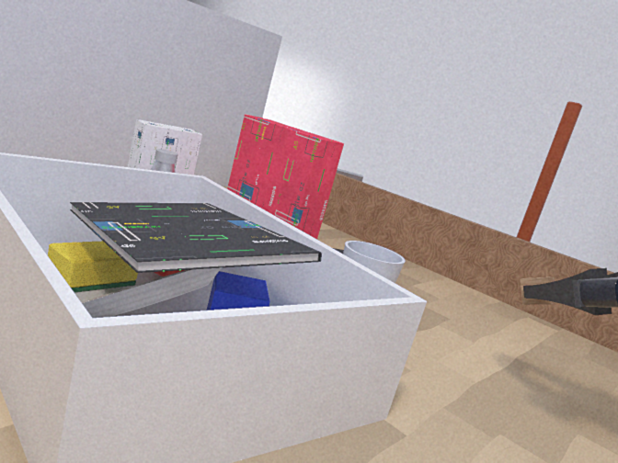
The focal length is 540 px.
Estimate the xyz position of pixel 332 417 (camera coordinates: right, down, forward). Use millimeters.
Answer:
(19, 154, 451)

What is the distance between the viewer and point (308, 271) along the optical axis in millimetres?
578

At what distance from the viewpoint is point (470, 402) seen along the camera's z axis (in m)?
0.586

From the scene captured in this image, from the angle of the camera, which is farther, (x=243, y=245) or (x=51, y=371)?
(x=243, y=245)

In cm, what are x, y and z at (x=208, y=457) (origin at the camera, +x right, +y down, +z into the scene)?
(-7.0, 15.7, 37.4)

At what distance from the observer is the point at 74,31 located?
36.52 inches

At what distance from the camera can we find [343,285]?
0.540 meters

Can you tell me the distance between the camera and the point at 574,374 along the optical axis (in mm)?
750

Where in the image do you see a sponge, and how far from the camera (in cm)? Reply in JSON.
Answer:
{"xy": [90, 265], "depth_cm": 57.2}

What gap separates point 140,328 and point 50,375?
0.065m

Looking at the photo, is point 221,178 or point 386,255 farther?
point 221,178

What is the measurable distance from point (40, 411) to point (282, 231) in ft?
1.110

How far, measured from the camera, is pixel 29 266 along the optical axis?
1.145ft

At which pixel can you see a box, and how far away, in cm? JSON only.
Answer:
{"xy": [285, 171], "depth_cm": 80.5}

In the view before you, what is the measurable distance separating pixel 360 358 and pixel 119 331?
218mm

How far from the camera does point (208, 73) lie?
1.183 m

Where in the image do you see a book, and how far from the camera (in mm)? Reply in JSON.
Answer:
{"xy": [187, 237], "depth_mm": 483}

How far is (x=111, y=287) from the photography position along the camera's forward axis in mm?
604

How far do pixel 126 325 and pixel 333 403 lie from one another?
21.2cm

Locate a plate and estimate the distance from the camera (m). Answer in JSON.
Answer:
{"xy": [149, 292], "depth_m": 0.431}

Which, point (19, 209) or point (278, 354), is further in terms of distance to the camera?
point (19, 209)
